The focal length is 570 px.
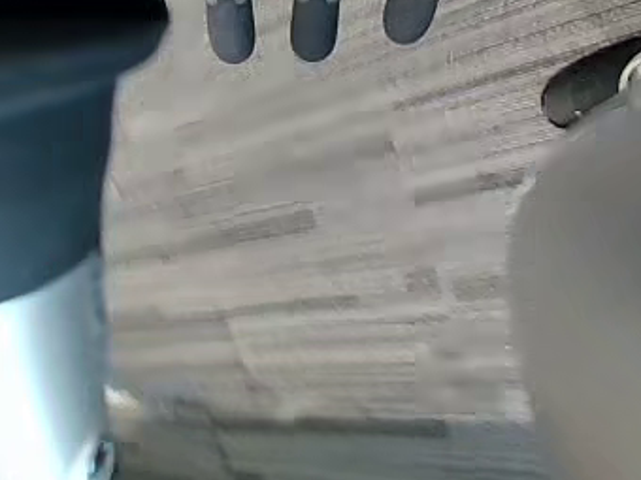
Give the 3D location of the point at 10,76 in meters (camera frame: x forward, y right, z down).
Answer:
(0.051, -0.030, -0.016)

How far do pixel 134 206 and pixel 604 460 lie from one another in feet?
2.551

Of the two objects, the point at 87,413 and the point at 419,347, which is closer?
the point at 87,413

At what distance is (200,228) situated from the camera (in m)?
0.820

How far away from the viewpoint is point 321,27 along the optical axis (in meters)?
0.158

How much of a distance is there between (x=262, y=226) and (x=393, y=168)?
0.679ft

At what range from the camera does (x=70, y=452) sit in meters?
0.095

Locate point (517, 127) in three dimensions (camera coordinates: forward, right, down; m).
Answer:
(0.584, 0.198, -0.115)

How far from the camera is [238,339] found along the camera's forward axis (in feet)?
2.791

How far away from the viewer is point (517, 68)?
56.9 centimetres

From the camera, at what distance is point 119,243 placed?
0.905 metres

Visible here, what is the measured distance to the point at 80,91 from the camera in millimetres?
59

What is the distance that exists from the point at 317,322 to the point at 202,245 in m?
0.203

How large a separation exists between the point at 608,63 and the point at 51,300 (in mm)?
553

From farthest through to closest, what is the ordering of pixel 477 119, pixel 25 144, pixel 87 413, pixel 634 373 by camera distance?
pixel 477 119 > pixel 634 373 > pixel 87 413 > pixel 25 144

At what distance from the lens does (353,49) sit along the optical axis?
63.8 centimetres

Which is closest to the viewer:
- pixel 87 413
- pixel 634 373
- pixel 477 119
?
pixel 87 413

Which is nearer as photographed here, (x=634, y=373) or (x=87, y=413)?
(x=87, y=413)

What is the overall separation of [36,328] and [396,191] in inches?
24.02

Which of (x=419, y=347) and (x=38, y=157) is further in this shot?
(x=419, y=347)

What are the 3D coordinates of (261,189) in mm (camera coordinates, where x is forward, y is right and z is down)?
(754, -80, -69)

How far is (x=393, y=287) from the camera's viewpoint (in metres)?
0.714

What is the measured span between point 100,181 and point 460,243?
60.8cm
